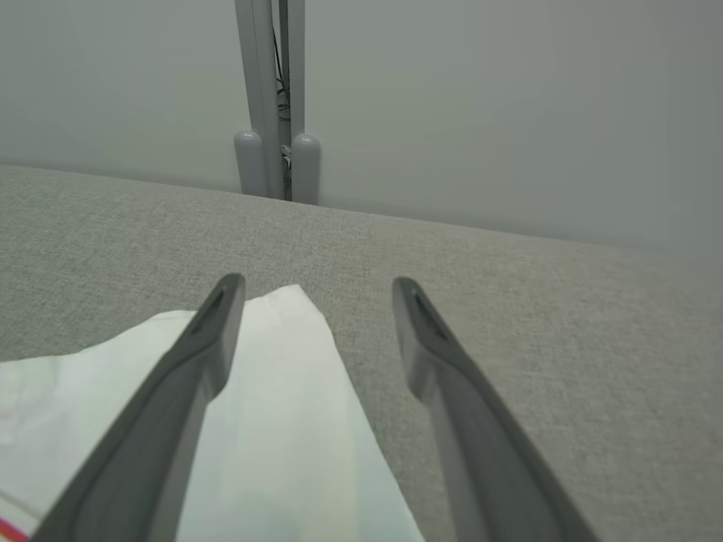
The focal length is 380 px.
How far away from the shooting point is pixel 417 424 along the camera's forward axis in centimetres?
16.0

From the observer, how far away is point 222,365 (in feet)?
0.27

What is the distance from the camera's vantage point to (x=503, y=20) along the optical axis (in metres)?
0.38

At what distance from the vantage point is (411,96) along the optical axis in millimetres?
444

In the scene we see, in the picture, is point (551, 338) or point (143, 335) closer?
point (143, 335)

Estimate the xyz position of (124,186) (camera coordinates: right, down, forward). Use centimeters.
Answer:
(-16.9, -6.0, 25.2)

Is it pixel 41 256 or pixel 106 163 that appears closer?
pixel 41 256

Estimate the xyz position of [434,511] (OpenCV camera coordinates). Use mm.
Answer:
(26, 87, 140)

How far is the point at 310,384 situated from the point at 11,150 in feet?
2.20

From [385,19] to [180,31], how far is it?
22.5 centimetres

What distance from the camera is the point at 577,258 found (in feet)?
0.85

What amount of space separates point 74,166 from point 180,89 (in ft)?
0.80

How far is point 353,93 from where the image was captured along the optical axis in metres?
0.45

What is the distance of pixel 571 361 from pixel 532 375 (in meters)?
0.03

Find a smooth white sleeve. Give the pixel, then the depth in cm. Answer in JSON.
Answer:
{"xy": [286, 423], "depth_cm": 15.1}

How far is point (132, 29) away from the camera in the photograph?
1.280ft

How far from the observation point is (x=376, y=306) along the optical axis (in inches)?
8.01

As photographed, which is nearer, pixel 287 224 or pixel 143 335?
pixel 143 335
